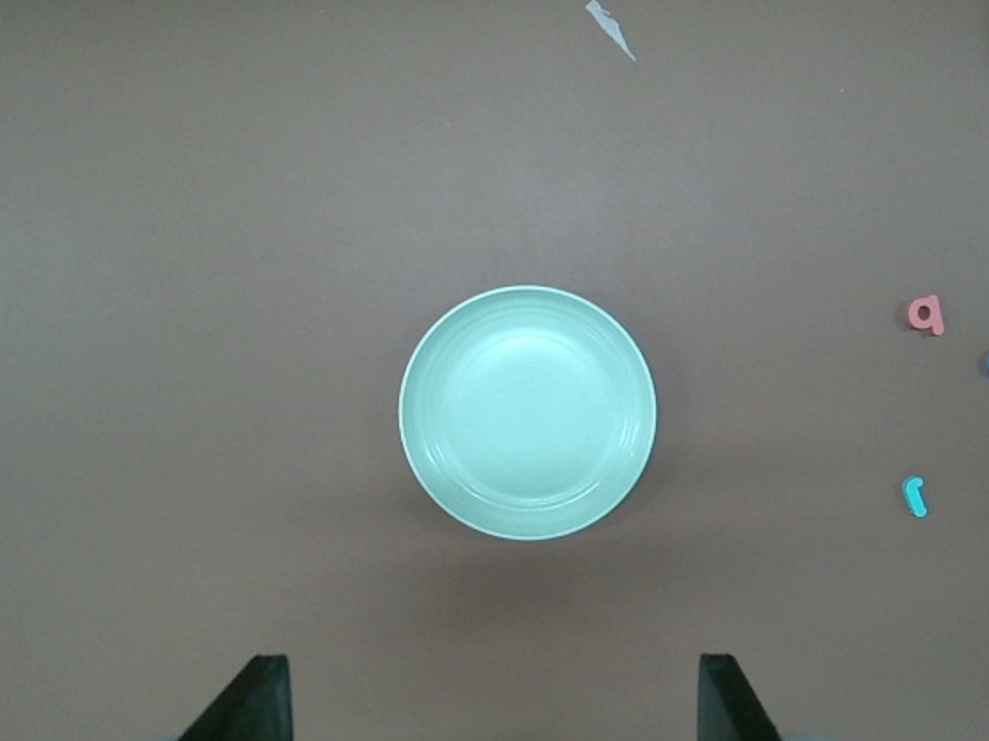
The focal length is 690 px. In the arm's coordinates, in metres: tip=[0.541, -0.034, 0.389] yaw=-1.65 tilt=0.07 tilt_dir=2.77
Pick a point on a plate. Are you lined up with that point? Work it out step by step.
Plate: pixel (528, 405)
Spot straight below the gripper: (537, 412)
Error right in the picture ≈ -0.008 m
Error up in the picture ≈ 0.006 m
Picture right, in the arm's axes = (cos(yaw), sin(yaw)) = (cos(-1.65), sin(-1.65)) = (-0.079, -0.997)
Picture up, in the arm's axes = (-sin(yaw), cos(yaw)) = (0.997, -0.079)
Move = error right × picture right + error up × picture up = -0.008 × (-0.079, -0.997) + 0.006 × (0.997, -0.079) = (0.007, 0.008) m
Goal = tip + move = (0.541, -0.034) + (0.007, 0.008) = (0.548, -0.026) m
Length of the move = √(0.007² + 0.008²) = 0.011 m
Lined up (within 0.02 m)? 0.011 < 0.02, so yes
